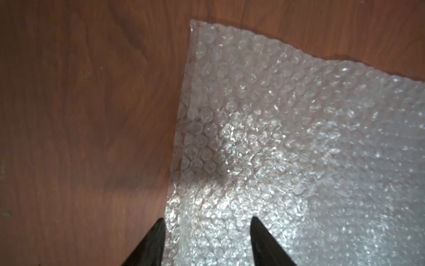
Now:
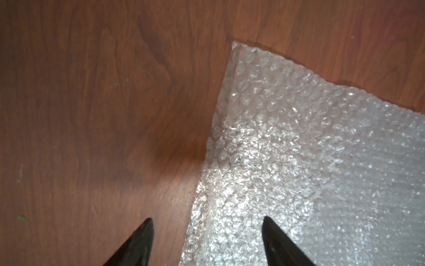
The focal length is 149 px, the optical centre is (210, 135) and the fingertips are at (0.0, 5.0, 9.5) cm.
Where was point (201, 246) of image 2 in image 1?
[179, 251]
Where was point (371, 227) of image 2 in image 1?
[386, 227]
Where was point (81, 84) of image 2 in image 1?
[55, 74]
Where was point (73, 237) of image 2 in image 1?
[60, 234]
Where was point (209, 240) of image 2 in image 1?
[188, 245]
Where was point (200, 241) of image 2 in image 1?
[177, 245]
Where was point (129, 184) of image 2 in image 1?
[111, 179]
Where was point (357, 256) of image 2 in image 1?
[371, 260]
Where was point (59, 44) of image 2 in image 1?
[29, 32]
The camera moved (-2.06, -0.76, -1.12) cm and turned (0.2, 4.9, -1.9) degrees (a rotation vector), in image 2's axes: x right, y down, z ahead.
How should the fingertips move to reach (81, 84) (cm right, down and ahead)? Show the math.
Match in image 1: (55, 74)
Lens distortion: small
Without the rotation = (55, 74) rotated by (-0.2, -4.9, 1.9) degrees = (29, 63)
Parallax in x = 29 - 81 = -52 px
Pixels from centre = 29 - 210 = -181 px
Depth = (focal length * move right - pixels from centre * move ahead) / parallax = (149 * (-2.06) - (-181) * (-1.12)) / (-52) = (-306.94 - 202.72) / (-52) = -509.66 / (-52) = 9.8 cm
Right of the camera ~ -8.5 cm
Down from the camera ~ -3.2 cm
From the fingertips = (right, down, depth) - fingertips = (-8.5, -3.2, 9.8) - (0.0, 5.0, 9.5) = (-8.5, -8.2, 0.3) cm
Between the fingers? no
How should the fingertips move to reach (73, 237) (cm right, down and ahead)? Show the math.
Match in image 1: (60, 234)
Lens distortion: small
Without the rotation = (60, 234) rotated by (-0.2, -4.9, 1.9) degrees = (28, 239)
Parallax in x = 28 - 73 = -45 px
Pixels from centre = 28 - 210 = -182 px
Depth = (focal length * move right - pixels from centre * move ahead) / parallax = (149 * (-2.06) - (-182) * (-1.12)) / (-45) = (-306.94 - 203.84) / (-45) = -510.78 / (-45) = 11.4 cm
Right of the camera ~ -10.5 cm
Down from the camera ~ 7.3 cm
From the fingertips = (right, down, depth) - fingertips = (-10.5, 7.3, 11.4) - (0.0, 5.0, 9.5) = (-10.5, 2.3, 1.9) cm
Between the fingers? no
